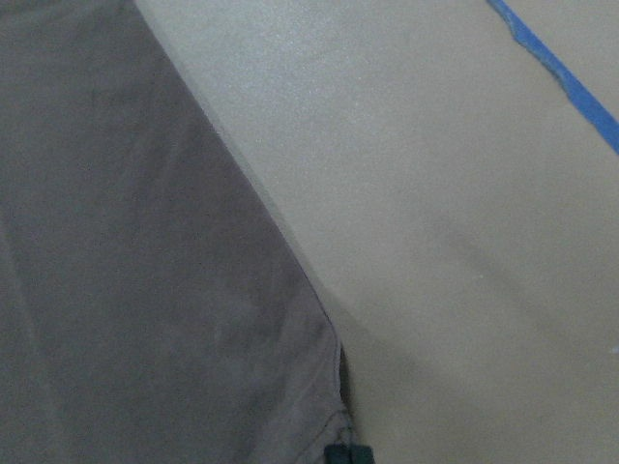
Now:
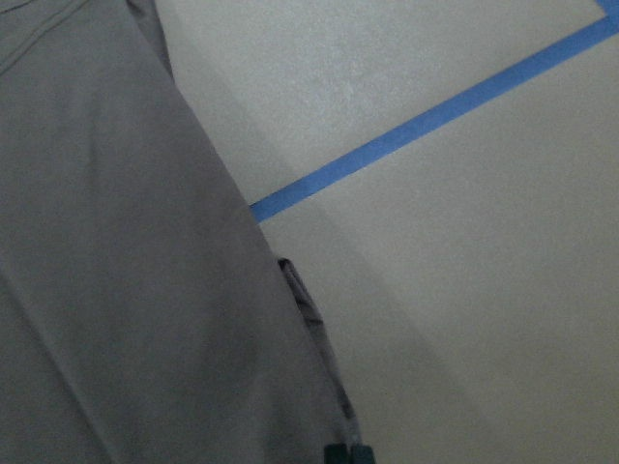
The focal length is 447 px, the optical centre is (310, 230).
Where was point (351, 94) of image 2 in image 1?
out of view
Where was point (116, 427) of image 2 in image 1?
out of view
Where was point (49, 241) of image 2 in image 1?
out of view
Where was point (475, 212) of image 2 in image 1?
out of view
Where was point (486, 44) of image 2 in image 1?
out of view
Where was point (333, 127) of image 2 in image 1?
out of view
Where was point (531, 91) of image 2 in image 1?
out of view
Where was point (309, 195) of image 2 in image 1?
out of view
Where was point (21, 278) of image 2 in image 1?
out of view
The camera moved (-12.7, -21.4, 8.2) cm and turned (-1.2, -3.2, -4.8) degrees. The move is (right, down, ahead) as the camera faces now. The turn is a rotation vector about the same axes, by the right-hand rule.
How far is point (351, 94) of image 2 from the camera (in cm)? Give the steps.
Same point in image 1: out of view, so can't triangulate
Estimated depth ≈ 22.0 cm
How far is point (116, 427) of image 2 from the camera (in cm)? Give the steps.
Same point in image 1: out of view, so can't triangulate
Estimated depth ≈ 20.5 cm
